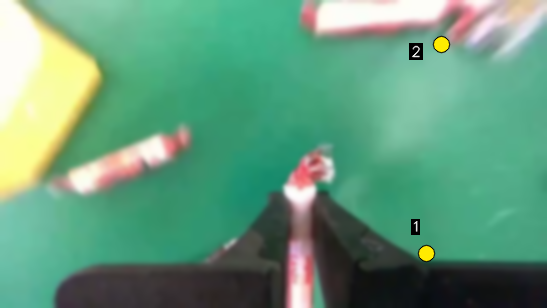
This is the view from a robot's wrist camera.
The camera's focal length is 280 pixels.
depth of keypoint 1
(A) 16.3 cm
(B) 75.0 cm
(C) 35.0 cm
(A)
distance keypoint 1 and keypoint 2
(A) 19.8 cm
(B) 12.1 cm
(B)
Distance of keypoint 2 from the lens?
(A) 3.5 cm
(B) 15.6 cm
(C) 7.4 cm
(B)
